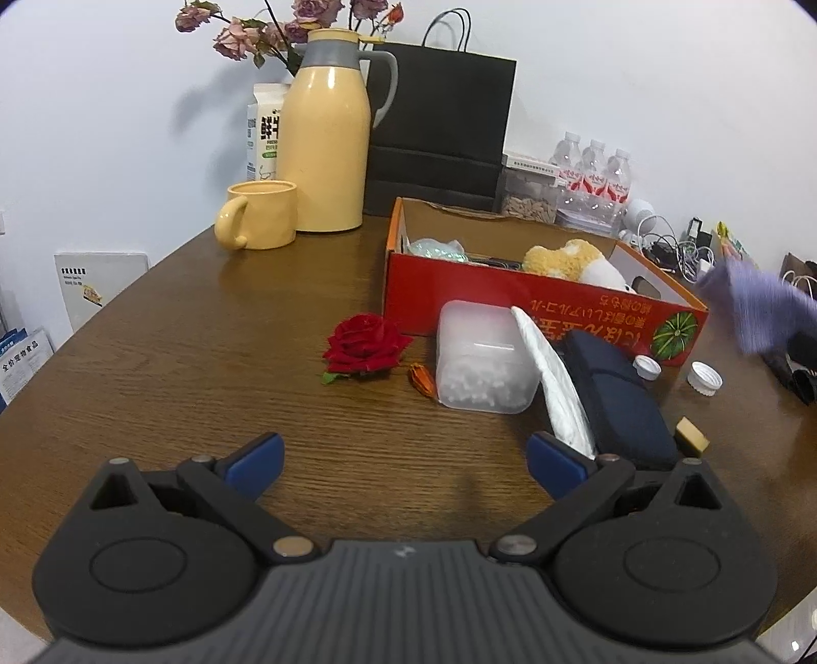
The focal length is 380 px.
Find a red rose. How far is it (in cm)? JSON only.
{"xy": [364, 344], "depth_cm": 25.2}
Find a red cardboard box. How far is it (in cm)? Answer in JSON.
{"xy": [662, 326], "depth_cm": 30.5}
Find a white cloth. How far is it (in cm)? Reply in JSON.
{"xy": [568, 418], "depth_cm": 19.4}
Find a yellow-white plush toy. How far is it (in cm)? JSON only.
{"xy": [577, 261], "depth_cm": 39.3}
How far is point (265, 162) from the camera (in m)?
0.547
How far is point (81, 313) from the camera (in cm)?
88.8
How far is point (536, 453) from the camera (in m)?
0.129
